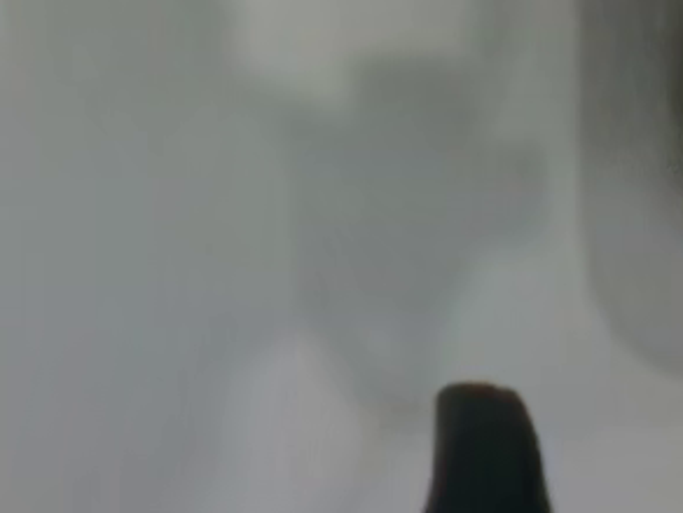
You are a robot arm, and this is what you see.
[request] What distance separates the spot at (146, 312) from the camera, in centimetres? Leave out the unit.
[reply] 33.2
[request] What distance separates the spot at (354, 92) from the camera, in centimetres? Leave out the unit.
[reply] 32.9
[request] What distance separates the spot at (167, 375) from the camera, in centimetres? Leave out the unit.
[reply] 33.5
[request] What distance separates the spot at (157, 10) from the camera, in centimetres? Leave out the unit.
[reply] 31.9
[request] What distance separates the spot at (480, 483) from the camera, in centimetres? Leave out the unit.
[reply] 10.8
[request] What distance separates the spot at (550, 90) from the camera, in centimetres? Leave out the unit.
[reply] 33.6
